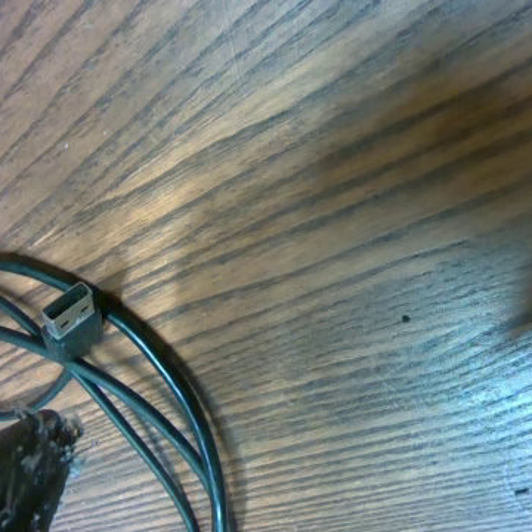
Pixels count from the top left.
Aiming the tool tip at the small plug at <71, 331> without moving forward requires 2.5 in to the left and 0.0 in up.
